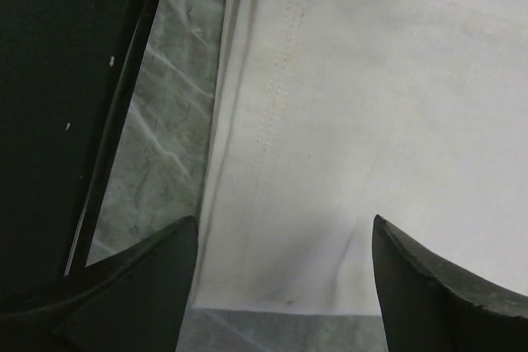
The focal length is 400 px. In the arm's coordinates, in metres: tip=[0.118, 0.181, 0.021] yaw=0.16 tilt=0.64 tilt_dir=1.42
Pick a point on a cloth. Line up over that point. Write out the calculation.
Cloth: pixel (418, 80)
Where the gripper would land: (276, 213)
Offset right in the picture ~ 0.058 m
Offset up in the picture ~ 0.051 m
Picture right, in the arm's axes = (cos(yaw), sin(yaw)) = (cos(0.16), sin(0.16)) = (0.987, 0.159)
Picture up, in the arm's axes = (-sin(yaw), cos(yaw)) = (-0.159, 0.987)
Move = offset right * picture right + offset up * picture up = 0.058 * (0.987, 0.159) + 0.051 * (-0.159, 0.987) = (0.049, 0.060) m
Target = tip + move = (0.118, 0.181) + (0.049, 0.060) = (0.167, 0.241) m
Distance to move = sqrt(0.049**2 + 0.060**2) = 0.077 m
Lined up already (within 0.02 m)? 0.077 >= 0.02, so no
